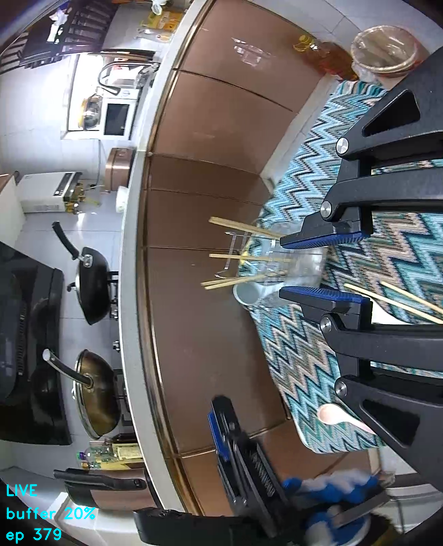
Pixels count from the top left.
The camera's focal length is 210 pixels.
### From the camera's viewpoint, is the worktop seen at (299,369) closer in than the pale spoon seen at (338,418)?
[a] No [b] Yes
[a]

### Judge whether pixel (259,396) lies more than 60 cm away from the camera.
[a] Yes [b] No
[b]

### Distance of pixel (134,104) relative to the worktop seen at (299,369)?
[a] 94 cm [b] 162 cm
[b]

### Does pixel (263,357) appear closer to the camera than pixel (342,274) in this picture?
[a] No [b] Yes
[a]

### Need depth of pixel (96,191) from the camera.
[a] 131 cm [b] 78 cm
[a]

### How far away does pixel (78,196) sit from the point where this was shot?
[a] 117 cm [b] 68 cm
[a]

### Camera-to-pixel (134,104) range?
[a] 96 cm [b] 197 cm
[a]

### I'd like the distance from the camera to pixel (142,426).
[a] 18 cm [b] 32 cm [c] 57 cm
[b]

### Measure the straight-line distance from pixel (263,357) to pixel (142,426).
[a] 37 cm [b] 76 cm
[a]

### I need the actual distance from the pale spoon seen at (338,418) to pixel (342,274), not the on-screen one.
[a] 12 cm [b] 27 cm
[b]

